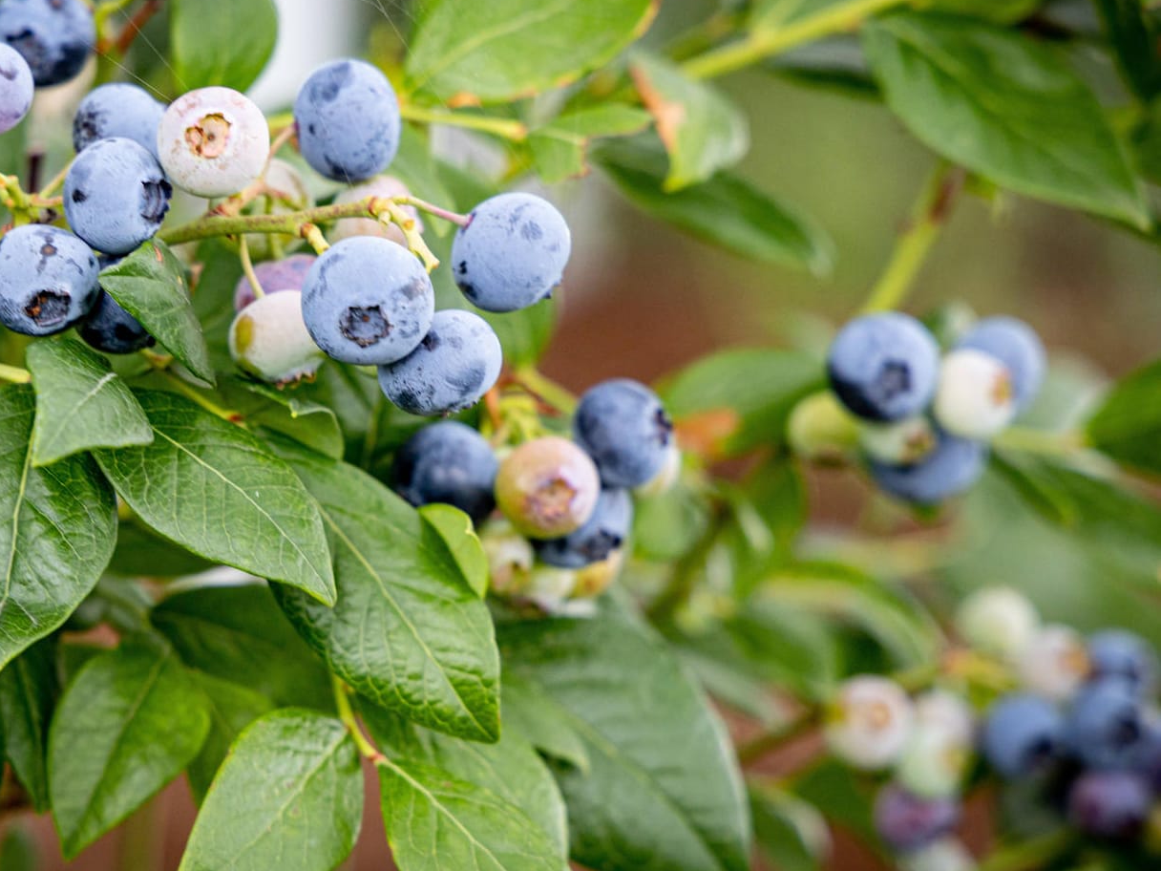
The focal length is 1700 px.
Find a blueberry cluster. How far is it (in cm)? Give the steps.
Location: (549, 490)
Edge pixels: (410, 502), (679, 465)
Size in the image = sqrt((679 - 410)^2 + (502 - 465)^2) = 272 px
True size ≈ 3.9 cm
Depth = focal length * true size / size in the image = 1700 * 3.9 / 272 = 24.4 cm
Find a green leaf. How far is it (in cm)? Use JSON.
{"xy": [9, 535], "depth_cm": 19.5}
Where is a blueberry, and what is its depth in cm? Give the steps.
Location: (368, 303)
Edge pixels: (302, 293), (434, 311)
Size in the image = sqrt((434 - 302)^2 + (311 - 293)^2) = 133 px
True size ≈ 1.5 cm
Depth = focal length * true size / size in the image = 1700 * 1.5 / 133 = 19.2 cm
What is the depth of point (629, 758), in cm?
26.2
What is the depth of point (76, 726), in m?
0.230
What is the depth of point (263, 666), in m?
0.245
